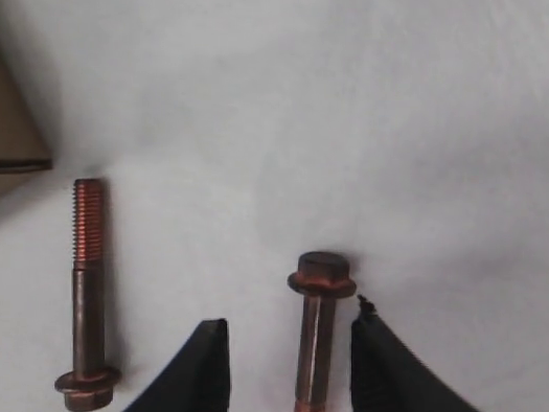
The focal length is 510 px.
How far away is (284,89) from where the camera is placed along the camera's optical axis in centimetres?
16.6

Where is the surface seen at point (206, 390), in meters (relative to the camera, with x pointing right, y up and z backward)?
(-0.012, -0.033, -0.094)

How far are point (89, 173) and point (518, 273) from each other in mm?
144

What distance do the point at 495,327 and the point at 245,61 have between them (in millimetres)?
116

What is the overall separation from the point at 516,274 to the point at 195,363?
0.363 ft

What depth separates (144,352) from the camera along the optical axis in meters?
0.178

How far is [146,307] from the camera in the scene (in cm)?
17.8

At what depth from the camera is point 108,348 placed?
18.0cm

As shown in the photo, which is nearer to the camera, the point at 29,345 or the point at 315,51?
the point at 315,51

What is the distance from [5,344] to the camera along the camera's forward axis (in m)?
0.190

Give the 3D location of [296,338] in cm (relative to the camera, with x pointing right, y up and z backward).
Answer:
(0.7, -4.4, -17.0)

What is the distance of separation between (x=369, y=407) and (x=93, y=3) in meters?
0.152

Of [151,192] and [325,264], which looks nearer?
[325,264]

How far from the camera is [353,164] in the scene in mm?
164

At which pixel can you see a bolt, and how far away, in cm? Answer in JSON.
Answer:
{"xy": [315, 368], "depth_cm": 15.2}

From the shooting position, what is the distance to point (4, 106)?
16.2cm

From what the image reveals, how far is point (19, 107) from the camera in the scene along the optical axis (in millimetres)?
169
